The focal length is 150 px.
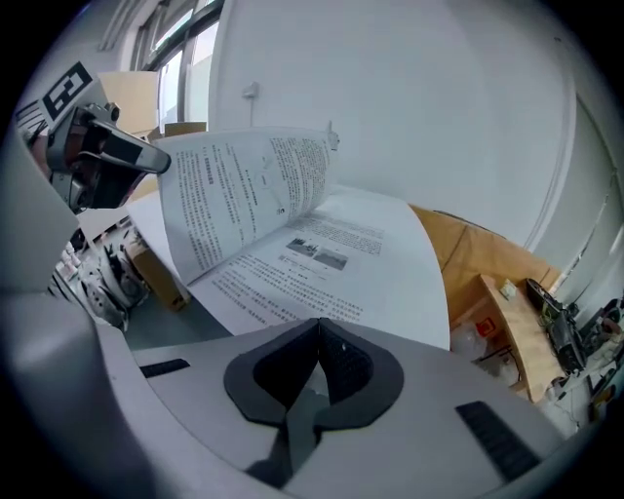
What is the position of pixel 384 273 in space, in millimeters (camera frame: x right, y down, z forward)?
(85, 33, 180)

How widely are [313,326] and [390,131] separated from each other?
2.577 ft

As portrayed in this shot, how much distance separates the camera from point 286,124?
0.624 meters

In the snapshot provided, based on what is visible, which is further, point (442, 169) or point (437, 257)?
point (437, 257)

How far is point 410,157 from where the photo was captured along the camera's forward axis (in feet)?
1.811

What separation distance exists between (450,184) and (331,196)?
25.46 inches

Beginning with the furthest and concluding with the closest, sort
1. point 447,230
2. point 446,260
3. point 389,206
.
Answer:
point 446,260
point 447,230
point 389,206

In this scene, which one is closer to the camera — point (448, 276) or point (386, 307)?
point (386, 307)

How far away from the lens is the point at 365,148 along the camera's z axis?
59.6 centimetres

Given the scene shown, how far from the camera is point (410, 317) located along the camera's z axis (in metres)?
0.136

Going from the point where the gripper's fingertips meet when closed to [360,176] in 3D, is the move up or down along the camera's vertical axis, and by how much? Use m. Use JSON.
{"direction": "up", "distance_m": 0.404}

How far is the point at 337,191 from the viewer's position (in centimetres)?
48.8

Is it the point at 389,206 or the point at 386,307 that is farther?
the point at 389,206

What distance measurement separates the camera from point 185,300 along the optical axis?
0.807 m

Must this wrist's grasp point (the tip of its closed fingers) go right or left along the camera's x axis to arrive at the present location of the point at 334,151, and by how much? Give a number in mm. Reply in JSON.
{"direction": "right", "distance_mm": 52}

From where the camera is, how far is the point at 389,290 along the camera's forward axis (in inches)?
6.11

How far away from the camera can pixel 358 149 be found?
60.7 cm

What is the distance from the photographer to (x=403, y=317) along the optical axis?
135 millimetres

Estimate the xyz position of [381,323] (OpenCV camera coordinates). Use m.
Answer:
(0.062, 0.075, 0.131)

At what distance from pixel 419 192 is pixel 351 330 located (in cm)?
79.1

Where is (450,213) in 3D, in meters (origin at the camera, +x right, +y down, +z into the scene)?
(0.702, -0.180, 0.617)

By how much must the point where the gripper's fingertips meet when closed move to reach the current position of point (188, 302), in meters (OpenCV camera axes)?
(-0.958, 0.355, 0.739)

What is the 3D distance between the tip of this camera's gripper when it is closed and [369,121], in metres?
0.783

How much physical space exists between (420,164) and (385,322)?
74.9cm

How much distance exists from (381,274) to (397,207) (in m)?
0.346

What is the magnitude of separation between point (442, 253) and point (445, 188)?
34.3 cm

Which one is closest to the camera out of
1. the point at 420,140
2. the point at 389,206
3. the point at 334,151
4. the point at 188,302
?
the point at 334,151
